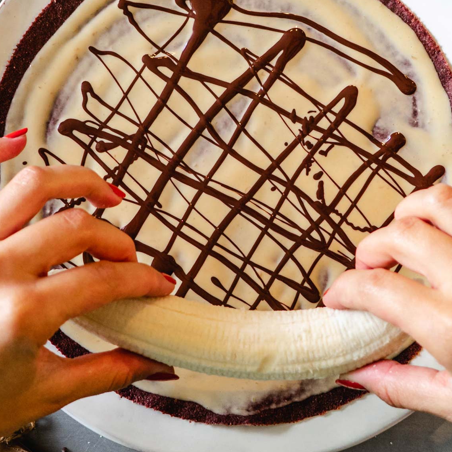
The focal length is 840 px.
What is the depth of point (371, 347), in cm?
37.2
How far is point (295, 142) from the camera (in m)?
0.428
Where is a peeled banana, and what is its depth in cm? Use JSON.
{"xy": [247, 337], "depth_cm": 38.1}
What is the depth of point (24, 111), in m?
0.432
